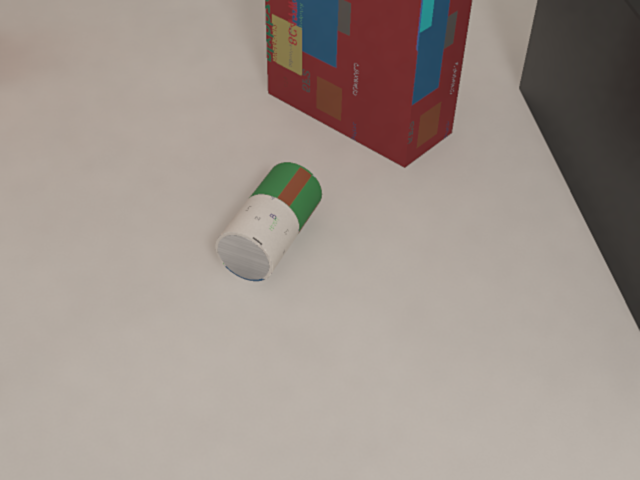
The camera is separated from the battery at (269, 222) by 34.0 cm.
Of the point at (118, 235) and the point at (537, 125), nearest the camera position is the point at (118, 235).
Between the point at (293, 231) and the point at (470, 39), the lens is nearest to the point at (293, 231).
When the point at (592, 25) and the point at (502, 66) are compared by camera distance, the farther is the point at (502, 66).
